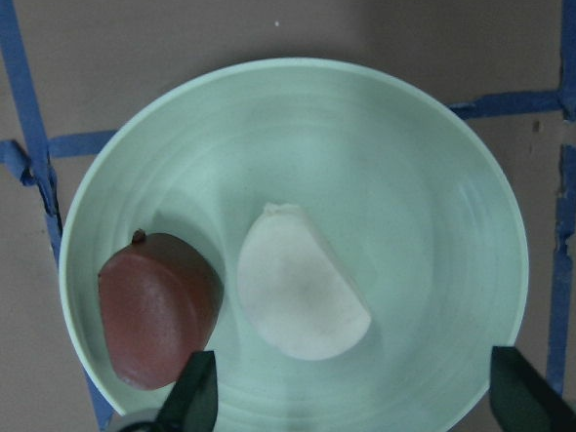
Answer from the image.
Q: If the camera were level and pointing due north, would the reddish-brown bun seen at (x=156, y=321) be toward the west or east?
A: West
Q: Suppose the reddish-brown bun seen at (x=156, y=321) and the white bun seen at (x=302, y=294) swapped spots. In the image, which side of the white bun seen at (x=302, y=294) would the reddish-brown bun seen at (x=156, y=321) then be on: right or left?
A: Right
